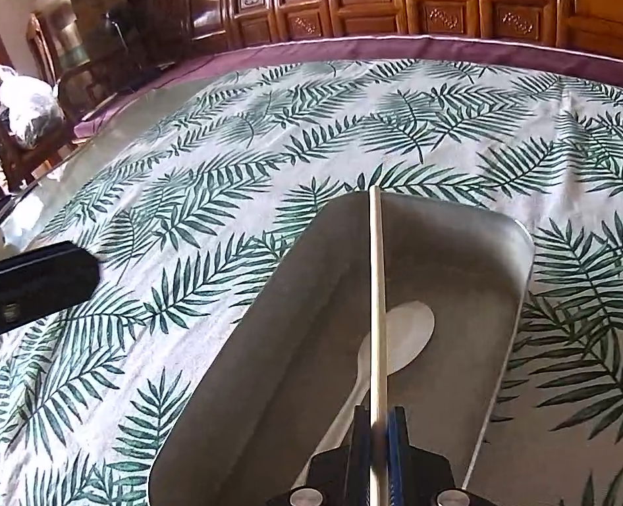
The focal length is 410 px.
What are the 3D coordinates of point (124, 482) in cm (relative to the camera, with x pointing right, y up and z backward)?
(-12.1, -13.1, -20.0)

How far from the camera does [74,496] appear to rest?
199 mm

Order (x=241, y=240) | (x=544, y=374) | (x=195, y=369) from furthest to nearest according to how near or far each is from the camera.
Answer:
1. (x=241, y=240)
2. (x=195, y=369)
3. (x=544, y=374)

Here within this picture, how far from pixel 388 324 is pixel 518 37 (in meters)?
1.10

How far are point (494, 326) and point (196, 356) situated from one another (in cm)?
18.7

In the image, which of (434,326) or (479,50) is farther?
(479,50)

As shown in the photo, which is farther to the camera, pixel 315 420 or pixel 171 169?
pixel 171 169

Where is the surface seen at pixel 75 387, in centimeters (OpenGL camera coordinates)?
(-18.9, -9.4, -26.7)

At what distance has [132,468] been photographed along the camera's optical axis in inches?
8.11

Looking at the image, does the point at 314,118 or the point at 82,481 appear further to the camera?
the point at 314,118

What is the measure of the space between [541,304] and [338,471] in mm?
184

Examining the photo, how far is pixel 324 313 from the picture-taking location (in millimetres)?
247

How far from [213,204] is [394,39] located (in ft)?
3.10

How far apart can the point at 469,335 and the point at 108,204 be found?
1.455 feet

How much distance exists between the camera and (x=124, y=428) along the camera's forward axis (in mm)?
228

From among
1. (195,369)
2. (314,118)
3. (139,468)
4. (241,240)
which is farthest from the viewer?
(314,118)

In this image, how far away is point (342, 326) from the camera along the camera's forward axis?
237 millimetres

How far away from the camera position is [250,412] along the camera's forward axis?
0.20 metres

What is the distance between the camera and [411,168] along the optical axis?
1.122 feet

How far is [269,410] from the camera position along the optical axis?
0.21 meters

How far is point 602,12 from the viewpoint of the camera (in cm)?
74.5

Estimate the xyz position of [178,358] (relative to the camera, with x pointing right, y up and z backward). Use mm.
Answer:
(-91, -67, -257)

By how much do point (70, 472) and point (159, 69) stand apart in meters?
1.73
